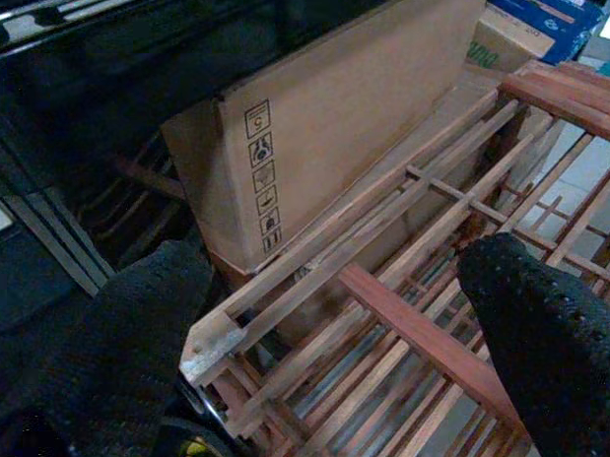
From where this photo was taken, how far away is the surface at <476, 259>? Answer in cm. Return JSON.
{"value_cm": 9.2}

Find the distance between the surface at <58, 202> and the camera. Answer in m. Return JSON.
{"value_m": 0.187}

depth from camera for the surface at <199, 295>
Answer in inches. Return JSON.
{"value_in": 3.8}

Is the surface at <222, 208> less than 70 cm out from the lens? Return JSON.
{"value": true}

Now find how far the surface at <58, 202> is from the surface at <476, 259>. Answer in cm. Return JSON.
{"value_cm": 18.5}

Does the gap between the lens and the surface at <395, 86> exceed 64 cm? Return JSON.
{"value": false}

